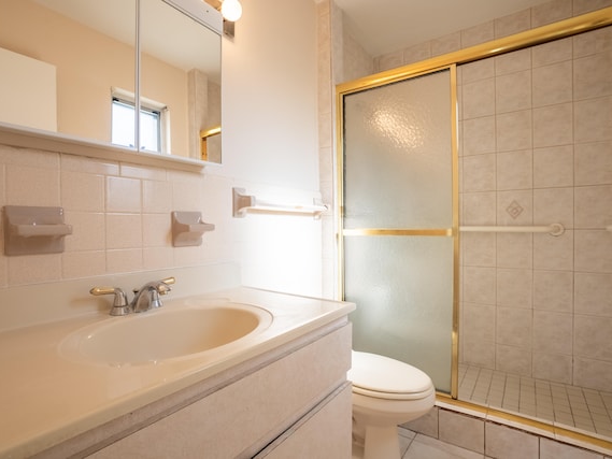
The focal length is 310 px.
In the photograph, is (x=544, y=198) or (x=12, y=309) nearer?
(x=12, y=309)

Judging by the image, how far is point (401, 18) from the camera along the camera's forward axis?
1956 mm

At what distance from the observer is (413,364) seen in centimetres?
166

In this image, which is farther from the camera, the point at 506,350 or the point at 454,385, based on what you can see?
the point at 506,350

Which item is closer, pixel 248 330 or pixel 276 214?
pixel 248 330

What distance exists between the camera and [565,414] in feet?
5.08

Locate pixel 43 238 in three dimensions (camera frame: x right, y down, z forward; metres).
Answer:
(-0.63, 0.02, 0.74)

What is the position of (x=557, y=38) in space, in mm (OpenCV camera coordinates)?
(1063, -810, 1324)

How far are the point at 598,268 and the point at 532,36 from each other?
4.30 ft

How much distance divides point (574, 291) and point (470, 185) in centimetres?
86

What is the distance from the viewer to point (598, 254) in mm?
1759

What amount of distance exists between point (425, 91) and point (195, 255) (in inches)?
54.3

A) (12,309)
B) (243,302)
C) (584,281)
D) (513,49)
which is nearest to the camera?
(12,309)

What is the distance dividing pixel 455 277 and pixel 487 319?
0.82 metres

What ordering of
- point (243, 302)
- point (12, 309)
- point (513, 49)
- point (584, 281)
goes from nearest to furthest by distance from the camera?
point (12, 309)
point (243, 302)
point (513, 49)
point (584, 281)

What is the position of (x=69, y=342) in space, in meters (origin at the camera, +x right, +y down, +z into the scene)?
(-0.48, 0.23, 0.62)

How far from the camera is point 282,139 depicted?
1.54 m

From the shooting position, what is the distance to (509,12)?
192 centimetres

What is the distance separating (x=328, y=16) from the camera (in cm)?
181

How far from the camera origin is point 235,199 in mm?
1245

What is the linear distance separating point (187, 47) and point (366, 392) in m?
1.41

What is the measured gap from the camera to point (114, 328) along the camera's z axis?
753mm

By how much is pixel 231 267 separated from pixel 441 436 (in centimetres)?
132
